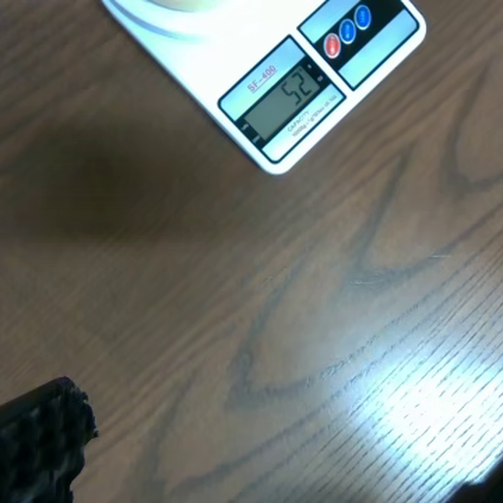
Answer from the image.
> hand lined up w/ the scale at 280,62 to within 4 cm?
No
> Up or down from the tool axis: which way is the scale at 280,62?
Up
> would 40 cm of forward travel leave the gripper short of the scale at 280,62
No
